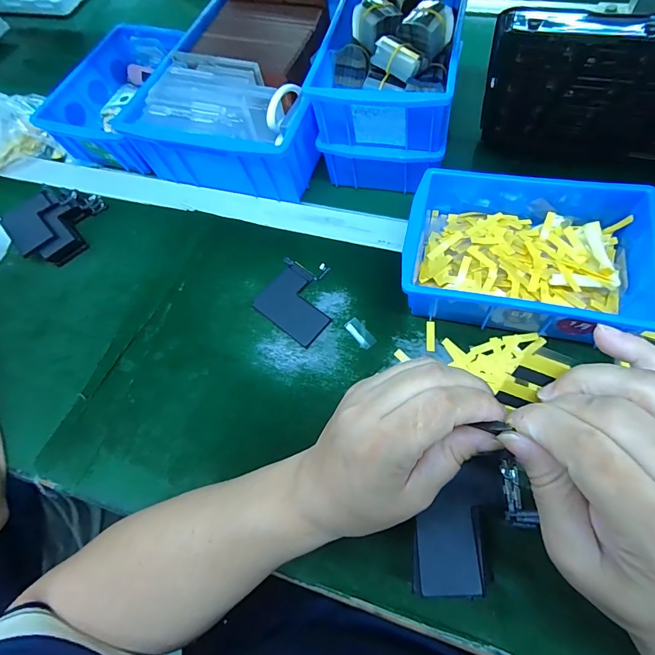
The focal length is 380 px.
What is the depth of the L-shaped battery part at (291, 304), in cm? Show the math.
Endpoints: (272, 281), (328, 325)
True size ≈ 7.2 cm
Size in the image = √((328 - 272)² + (325 - 281)²) = 71 px
Distance = focal length · true size / size in the image = 380 · 7.2 / 71 = 38.5 cm
